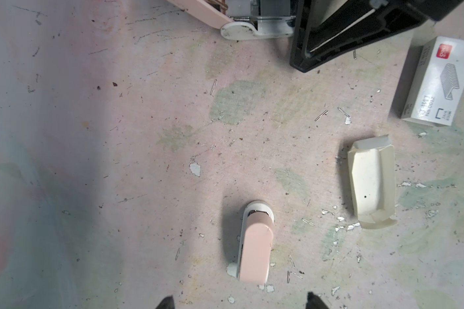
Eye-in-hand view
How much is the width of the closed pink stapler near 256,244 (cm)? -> 2.7 cm
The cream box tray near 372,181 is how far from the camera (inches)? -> 7.3 in
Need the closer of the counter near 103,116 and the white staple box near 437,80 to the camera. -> The white staple box
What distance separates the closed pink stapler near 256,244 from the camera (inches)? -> 7.1 in
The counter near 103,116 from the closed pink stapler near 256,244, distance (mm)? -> 168 mm
